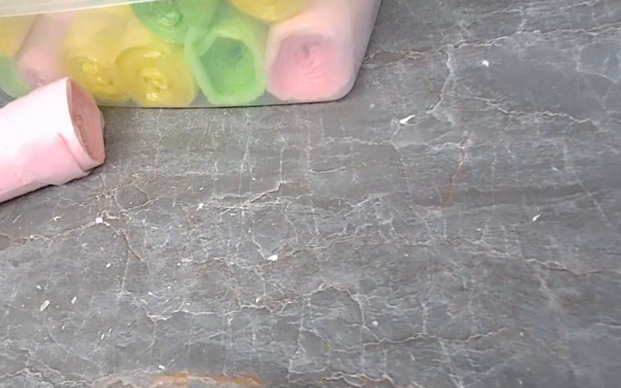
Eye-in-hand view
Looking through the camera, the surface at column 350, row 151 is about 26 centimeters away.
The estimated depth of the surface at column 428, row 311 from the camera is 21 centimeters.
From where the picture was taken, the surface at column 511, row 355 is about 20 centimeters away.
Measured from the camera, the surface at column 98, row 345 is 22 centimeters away.
